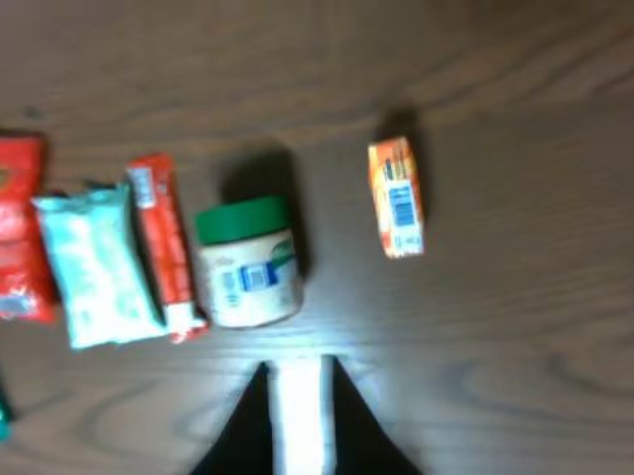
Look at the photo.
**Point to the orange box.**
(395, 198)

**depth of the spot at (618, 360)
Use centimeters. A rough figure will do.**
32

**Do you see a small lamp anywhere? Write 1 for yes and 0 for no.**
0

